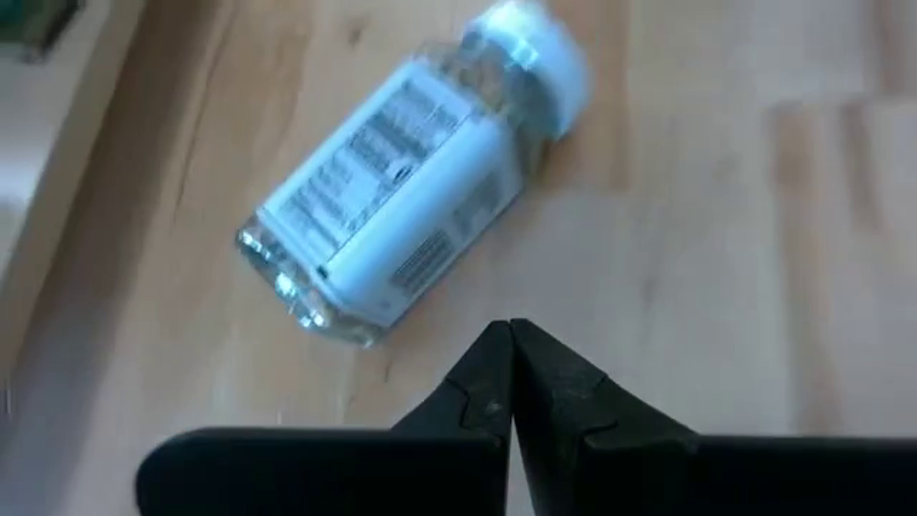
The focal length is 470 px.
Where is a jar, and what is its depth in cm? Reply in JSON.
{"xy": [417, 172], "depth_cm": 12.1}
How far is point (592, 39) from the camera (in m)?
0.179
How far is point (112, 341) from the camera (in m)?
0.178
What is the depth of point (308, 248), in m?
0.122
